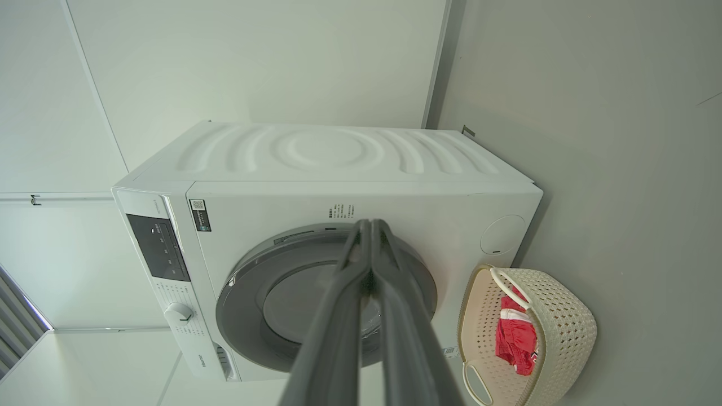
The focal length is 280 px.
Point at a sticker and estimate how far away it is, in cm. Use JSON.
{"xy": [201, 220], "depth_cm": 47.9}
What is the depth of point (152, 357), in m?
1.597
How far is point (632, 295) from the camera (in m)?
0.384
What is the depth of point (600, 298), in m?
0.432
